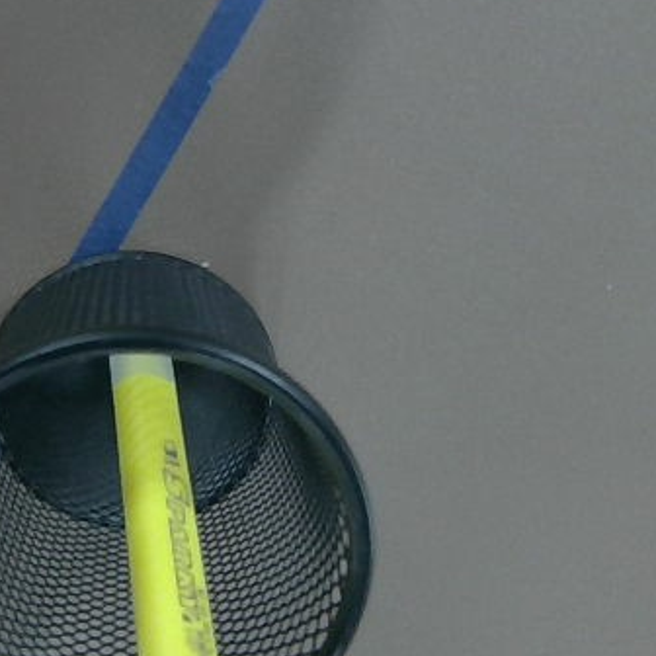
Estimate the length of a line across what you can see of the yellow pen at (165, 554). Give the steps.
Real size ≈ 1.4 cm
Opposite edges: (129, 560), (199, 549)
Apparent size = √((199 − 129)² + (560 − 549)²) = 71 px
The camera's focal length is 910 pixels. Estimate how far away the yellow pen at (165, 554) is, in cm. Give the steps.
Depth = focal length × real size ÷ apparent size = 910 × 1.4 ÷ 71 = 17.9 cm
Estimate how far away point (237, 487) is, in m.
0.26
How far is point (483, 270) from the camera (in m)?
0.26
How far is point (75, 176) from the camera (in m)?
0.24
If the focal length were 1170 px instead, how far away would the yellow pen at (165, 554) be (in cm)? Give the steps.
Depth = focal length × real size ÷ apparent size = 1170 × 1.4 ÷ 71 = 23.1 cm
